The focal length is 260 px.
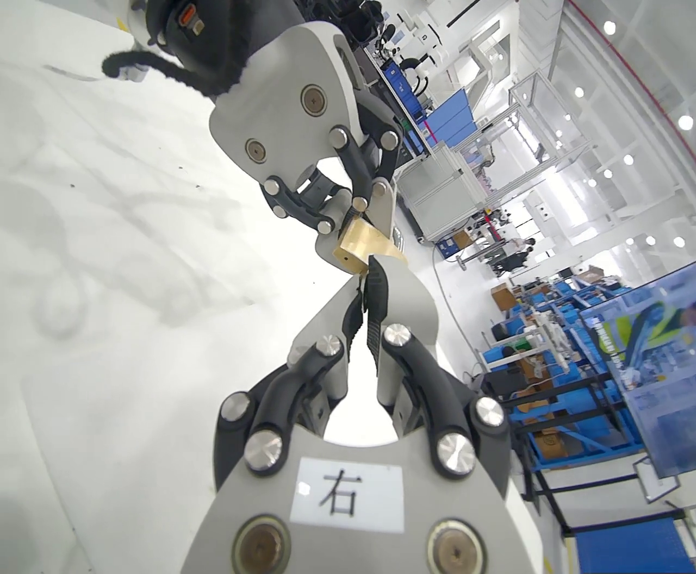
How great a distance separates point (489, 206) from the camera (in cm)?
312.2

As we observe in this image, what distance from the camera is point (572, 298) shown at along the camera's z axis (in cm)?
457.2

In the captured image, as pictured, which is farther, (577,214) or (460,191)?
(577,214)

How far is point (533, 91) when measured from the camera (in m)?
2.803

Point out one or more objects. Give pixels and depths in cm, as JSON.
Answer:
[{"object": "lock", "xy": [361, 247], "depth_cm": 14.0}]

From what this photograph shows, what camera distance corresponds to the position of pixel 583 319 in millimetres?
1795

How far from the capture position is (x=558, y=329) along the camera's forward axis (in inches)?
112.33

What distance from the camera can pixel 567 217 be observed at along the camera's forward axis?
5.733 m

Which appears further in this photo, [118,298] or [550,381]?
[550,381]

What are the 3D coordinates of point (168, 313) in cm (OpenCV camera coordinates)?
(-13.9, 2.8, 18.6)

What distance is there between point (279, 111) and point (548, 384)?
3335 mm

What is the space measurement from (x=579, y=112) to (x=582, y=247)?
2.921m

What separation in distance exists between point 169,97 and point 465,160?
142.79 inches

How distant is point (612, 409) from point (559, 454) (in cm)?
104.3

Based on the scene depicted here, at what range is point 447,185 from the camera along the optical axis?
123.23 inches

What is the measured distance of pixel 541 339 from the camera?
9.919 ft

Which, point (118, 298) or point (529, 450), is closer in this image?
point (118, 298)

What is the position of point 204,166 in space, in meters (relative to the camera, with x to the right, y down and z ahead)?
(-0.165, -0.122, 0.275)
